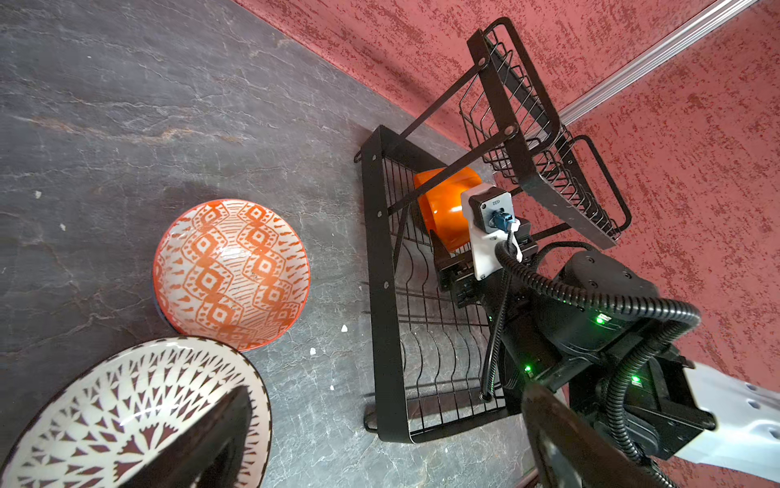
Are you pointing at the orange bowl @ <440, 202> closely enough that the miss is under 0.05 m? no
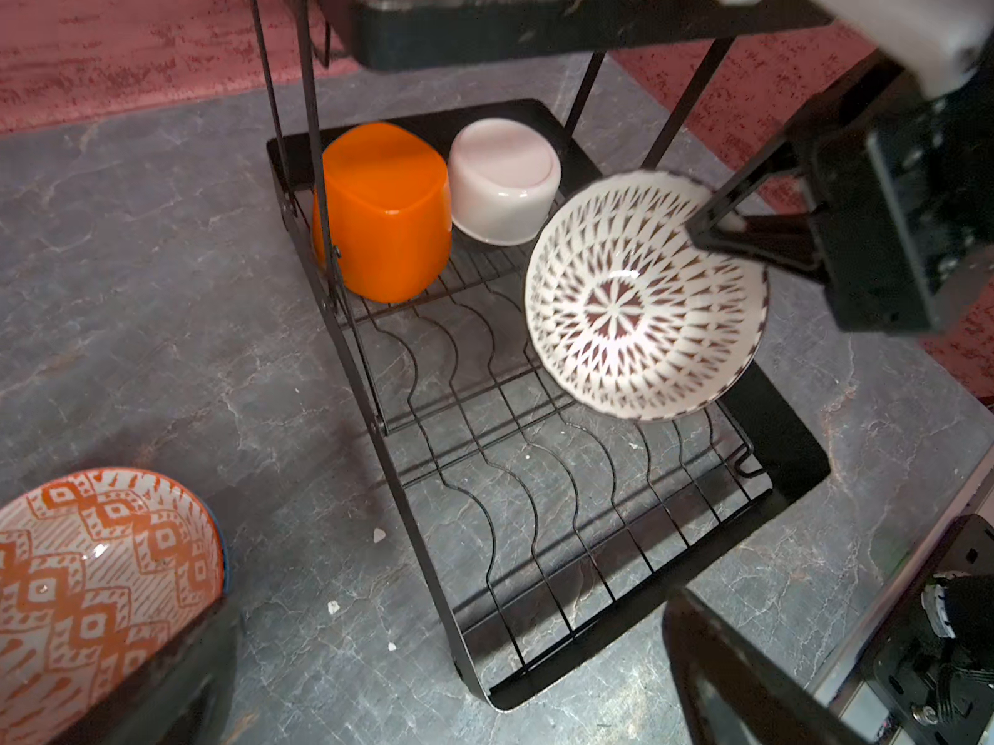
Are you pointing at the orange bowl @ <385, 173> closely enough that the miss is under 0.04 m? no
